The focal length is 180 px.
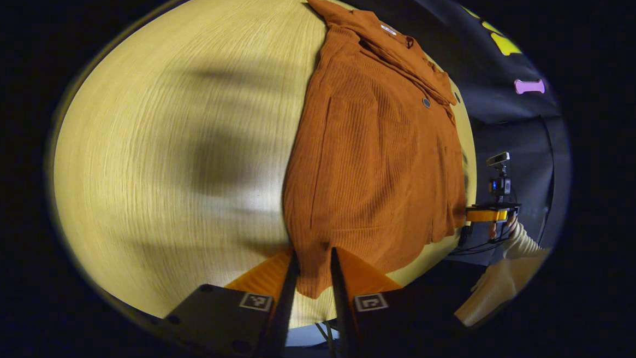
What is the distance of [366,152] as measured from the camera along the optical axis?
15.4cm

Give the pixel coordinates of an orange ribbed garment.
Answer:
(374, 144)

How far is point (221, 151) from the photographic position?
117mm

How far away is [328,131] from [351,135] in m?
0.023

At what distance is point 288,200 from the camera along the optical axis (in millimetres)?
132

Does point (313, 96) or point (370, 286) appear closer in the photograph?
point (370, 286)

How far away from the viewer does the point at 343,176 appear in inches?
5.73

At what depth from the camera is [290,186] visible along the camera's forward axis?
0.434 feet

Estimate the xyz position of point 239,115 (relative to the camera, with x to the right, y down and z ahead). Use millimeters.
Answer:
(-63, -58, 121)

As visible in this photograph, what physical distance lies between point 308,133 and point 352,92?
3.04 inches

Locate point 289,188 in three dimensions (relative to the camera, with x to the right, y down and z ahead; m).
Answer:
(-0.022, 0.009, 0.132)

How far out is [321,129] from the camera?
5.60 inches

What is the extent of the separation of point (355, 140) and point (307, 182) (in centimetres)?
6.2

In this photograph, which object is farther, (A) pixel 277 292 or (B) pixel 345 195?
(B) pixel 345 195

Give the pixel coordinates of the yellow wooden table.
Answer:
[178, 116]

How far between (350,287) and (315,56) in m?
0.230

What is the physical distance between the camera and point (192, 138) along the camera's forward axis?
0.107 meters

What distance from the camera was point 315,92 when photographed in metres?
0.143
